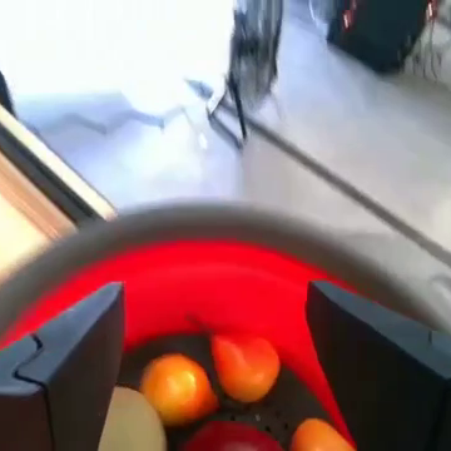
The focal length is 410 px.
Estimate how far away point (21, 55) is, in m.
2.061
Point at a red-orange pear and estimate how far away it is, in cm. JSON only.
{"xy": [244, 352], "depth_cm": 18.8}
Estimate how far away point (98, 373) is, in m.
0.081
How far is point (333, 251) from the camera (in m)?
0.172
